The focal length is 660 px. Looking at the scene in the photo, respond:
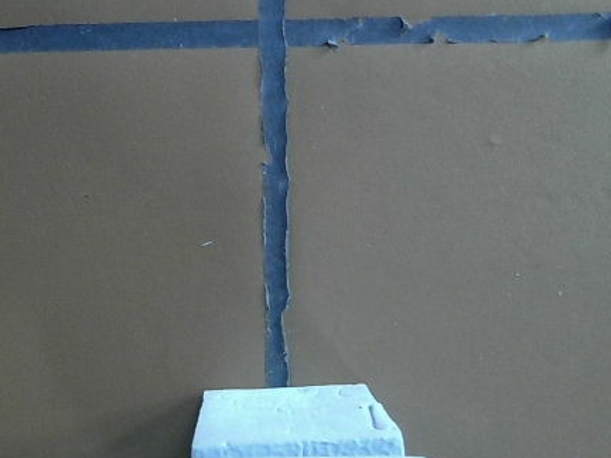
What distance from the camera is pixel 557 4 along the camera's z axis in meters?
0.246

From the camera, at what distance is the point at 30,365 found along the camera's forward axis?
237 mm

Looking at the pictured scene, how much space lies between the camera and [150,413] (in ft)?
0.791

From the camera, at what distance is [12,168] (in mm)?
234

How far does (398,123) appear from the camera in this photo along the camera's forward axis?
24.4cm

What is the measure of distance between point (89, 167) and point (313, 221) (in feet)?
0.276

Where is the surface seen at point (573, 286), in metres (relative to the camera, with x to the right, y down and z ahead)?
(0.099, 0.021, 0.251)

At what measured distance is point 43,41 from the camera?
0.233 meters

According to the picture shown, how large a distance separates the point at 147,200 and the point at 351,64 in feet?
0.294

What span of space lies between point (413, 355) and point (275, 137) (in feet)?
0.313

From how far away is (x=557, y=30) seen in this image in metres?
0.247

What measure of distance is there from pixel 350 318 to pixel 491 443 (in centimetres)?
7.1

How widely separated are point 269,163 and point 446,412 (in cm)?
11.3

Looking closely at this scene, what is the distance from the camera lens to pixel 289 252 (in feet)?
0.796

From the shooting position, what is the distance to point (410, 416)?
9.78 inches

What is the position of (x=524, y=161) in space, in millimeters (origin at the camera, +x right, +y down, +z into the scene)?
(80, -25, 248)

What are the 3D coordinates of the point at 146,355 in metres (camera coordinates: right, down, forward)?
(-0.059, 0.047, 0.240)

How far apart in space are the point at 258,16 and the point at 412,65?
0.059 metres
